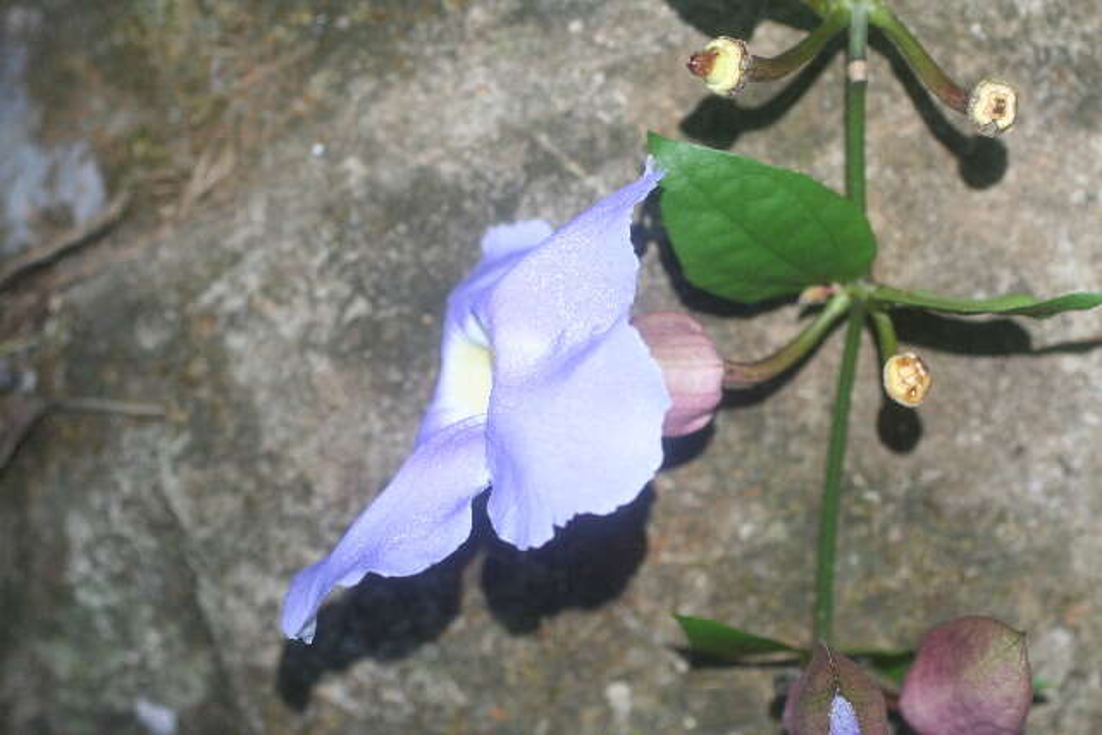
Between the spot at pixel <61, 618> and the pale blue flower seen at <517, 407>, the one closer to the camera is the pale blue flower seen at <517, 407>.
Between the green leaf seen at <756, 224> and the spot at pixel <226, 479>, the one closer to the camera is the green leaf seen at <756, 224>.
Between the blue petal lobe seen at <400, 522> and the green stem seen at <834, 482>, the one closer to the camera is the blue petal lobe.
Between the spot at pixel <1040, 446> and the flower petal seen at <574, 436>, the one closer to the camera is the flower petal seen at <574, 436>.
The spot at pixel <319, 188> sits 29.2 cm from the camera.
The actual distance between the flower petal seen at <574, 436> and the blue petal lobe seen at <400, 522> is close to 3.2 cm.
